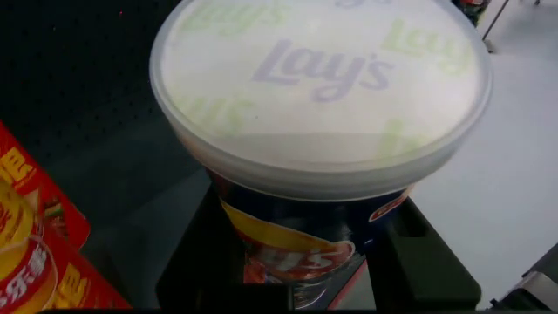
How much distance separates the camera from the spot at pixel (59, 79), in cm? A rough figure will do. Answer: roughly 34 cm
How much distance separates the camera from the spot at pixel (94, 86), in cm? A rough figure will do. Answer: roughly 37 cm
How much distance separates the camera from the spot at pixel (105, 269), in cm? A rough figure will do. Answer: roughly 29 cm
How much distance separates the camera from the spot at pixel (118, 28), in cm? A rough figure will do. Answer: roughly 36 cm
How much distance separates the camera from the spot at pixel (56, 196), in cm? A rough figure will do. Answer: roughly 26 cm
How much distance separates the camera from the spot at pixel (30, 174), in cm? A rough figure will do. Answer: roughly 23 cm
